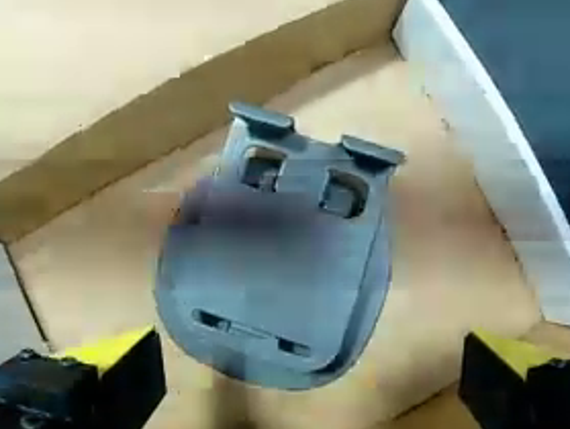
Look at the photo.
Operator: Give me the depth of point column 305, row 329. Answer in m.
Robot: 0.133 metres.
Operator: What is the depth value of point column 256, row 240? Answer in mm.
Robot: 134 millimetres.
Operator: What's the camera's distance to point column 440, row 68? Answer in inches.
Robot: 5.4 inches.
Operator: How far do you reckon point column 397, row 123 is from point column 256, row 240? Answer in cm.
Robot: 7.2 centimetres.
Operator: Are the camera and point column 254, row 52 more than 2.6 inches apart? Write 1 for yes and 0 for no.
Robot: 1
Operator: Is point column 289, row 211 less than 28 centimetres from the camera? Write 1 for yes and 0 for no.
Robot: 1
